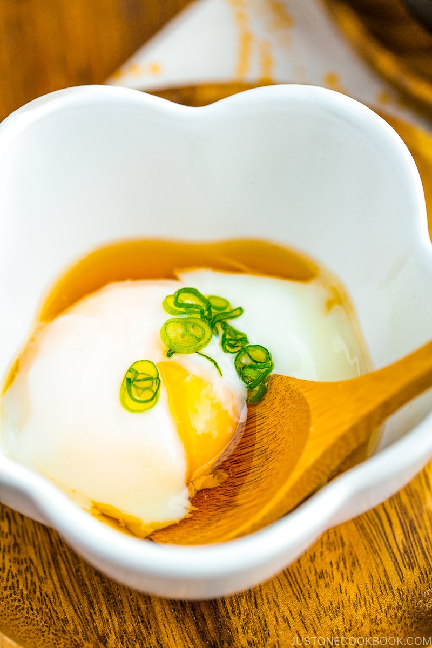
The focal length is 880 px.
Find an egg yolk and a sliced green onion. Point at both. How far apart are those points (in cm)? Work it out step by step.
Egg yolk: pixel (198, 416), depth ≈ 19.4 cm
Sliced green onion: pixel (140, 386), depth ≈ 19.1 cm
Difference across the image ≈ 1.4 cm
Depth difference = 19.4 − 19.1 = 0.3 cm
Total distance = √(difference across the image² + depth difference²) = √(1.4² + 0.3²) = 1.4 cm
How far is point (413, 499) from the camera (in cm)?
19.4
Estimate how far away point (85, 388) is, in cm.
19.3
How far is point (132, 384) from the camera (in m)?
0.191
